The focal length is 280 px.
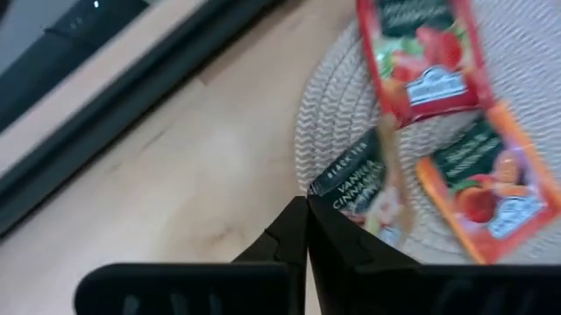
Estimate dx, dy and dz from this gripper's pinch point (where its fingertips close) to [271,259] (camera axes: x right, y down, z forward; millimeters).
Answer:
(-12, 2, -49)

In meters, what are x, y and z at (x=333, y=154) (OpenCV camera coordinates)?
(0.029, -0.003, 0.162)

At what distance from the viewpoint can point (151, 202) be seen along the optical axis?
165 millimetres

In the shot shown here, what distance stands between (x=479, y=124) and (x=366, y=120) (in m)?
0.064

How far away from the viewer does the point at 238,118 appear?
165 millimetres

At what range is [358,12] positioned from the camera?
0.514ft

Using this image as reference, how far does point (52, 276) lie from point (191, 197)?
94 millimetres

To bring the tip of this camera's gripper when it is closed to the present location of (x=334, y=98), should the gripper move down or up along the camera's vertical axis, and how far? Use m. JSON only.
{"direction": "up", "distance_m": 0.054}

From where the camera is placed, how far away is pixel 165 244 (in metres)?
0.167

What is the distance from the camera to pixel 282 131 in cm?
16.6

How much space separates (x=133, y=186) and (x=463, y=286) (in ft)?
0.555

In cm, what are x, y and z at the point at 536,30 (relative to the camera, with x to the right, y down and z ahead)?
(14.7, -7.5, 16.2)

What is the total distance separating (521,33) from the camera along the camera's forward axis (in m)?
0.162

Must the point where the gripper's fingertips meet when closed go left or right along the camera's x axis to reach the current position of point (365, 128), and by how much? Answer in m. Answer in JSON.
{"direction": "right", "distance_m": 0.036}

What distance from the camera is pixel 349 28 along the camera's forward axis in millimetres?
162

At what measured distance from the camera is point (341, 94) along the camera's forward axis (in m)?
0.160

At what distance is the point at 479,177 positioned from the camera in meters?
0.160

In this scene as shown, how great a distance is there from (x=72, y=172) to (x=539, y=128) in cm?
26.8

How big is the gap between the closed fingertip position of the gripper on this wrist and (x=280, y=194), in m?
0.059

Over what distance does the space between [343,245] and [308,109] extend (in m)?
0.108

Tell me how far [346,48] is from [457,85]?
64mm

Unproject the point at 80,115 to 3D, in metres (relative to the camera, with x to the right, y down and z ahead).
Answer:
(-0.106, -0.024, 0.147)
